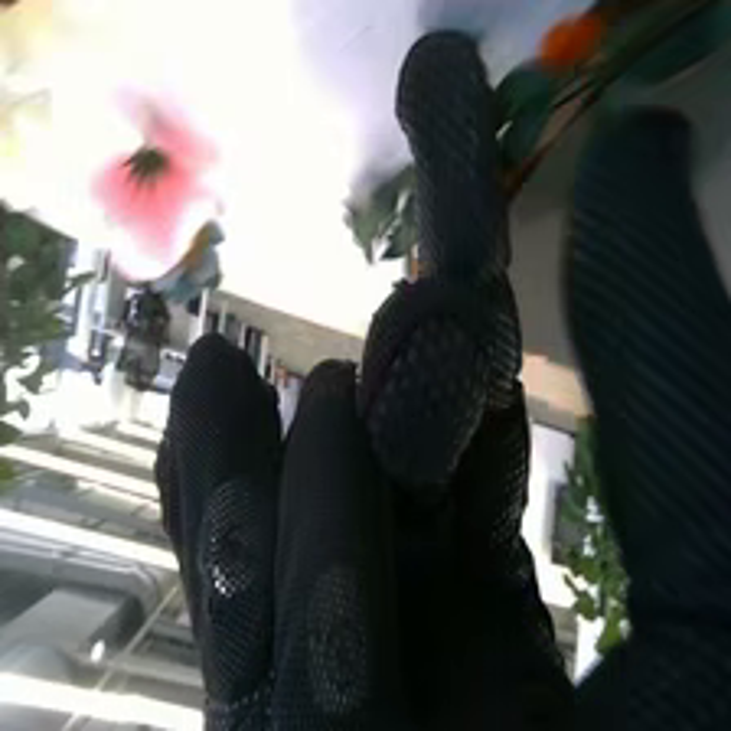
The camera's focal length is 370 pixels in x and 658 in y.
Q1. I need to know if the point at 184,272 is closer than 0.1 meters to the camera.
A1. No.

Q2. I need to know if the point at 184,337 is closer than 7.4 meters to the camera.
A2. Yes.

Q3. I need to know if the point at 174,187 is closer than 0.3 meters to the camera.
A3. Yes.

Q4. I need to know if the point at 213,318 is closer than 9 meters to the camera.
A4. Yes.

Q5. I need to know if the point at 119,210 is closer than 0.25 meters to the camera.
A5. Yes.

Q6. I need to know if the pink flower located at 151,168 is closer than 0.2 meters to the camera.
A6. Yes.

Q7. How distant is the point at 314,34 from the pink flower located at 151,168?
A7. 0.085 meters.

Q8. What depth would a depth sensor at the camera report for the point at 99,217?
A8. 0.141 meters.

